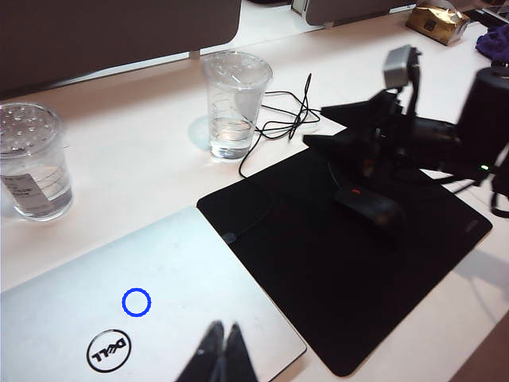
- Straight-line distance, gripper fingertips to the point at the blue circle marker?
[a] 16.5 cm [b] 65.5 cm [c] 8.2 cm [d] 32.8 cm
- d
